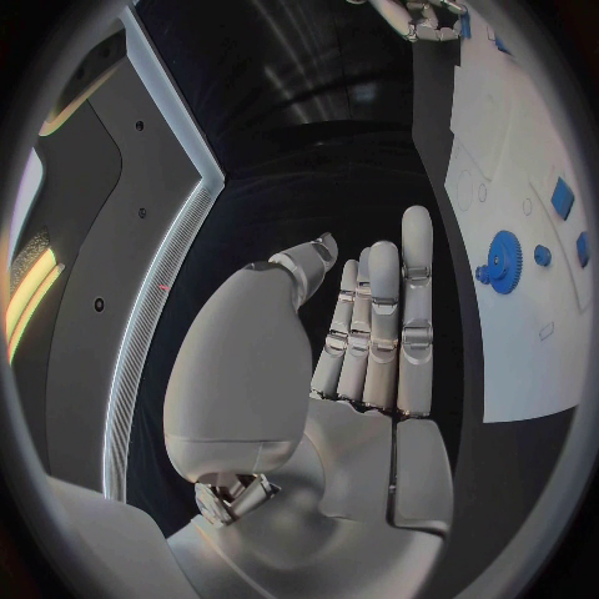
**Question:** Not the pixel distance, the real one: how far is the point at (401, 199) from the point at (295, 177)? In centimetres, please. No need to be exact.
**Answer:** 74 centimetres or so.

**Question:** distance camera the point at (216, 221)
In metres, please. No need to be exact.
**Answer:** 1.33 metres, roughly.

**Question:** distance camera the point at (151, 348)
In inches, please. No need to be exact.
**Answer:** About 44 inches from the camera.

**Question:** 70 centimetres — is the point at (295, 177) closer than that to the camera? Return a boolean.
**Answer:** False

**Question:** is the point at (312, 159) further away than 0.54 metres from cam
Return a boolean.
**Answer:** True

